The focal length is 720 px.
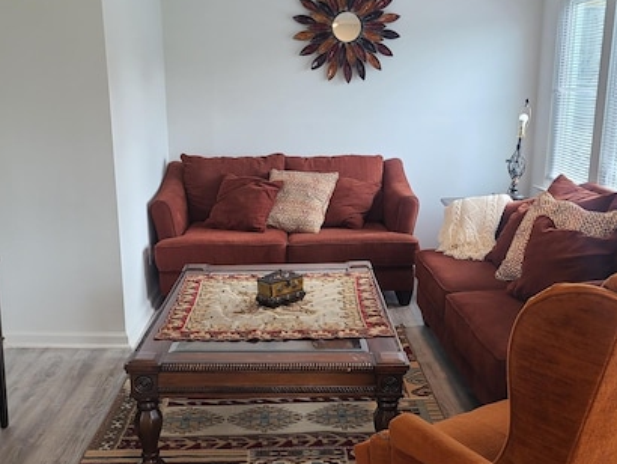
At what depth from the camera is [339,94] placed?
17.9 feet

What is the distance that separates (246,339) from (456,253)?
1833mm

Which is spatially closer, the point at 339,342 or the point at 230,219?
the point at 339,342

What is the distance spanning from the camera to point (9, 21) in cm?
373

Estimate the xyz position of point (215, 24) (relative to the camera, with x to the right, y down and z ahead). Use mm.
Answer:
(-674, -1498, 5336)

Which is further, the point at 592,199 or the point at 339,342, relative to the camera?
the point at 592,199

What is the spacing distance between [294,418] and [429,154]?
2929 mm

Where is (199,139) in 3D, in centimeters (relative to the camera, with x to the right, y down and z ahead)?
(-82, -69, 547)

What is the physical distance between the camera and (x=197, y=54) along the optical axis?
5.37m

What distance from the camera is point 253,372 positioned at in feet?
8.16

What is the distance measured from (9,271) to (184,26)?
2.31 meters

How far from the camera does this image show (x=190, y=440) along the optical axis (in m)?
2.98

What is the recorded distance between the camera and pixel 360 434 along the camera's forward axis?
3013 mm

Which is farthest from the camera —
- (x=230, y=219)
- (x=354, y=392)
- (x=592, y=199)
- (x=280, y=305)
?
(x=230, y=219)

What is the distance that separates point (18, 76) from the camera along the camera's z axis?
379 cm

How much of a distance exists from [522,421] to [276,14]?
4389mm

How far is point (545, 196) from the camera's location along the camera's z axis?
12.2ft

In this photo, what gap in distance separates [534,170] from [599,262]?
2448 mm

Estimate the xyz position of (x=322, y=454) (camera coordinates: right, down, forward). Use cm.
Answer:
(6, 89, 284)

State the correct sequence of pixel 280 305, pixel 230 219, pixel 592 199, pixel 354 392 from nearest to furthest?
pixel 354 392, pixel 280 305, pixel 592 199, pixel 230 219

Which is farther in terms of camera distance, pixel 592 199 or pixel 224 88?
pixel 224 88

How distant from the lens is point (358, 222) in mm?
4995

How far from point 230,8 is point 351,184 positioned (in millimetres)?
1557
